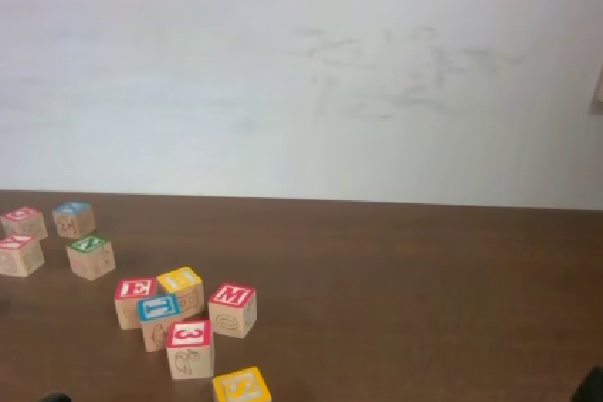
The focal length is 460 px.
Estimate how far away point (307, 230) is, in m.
0.552
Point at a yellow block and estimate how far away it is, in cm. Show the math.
Location: (241, 391)
Edge pixels: (219, 395), (264, 383)
Apparent size = sqrt((264 - 219)^2 + (395 - 383)^2) = 47 px
Physical size ≈ 2.9 cm
Depth = focal length * physical size / apparent size = 460 * 2.9 / 47 = 28.4 cm
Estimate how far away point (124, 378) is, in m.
0.335
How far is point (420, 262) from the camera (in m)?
0.494
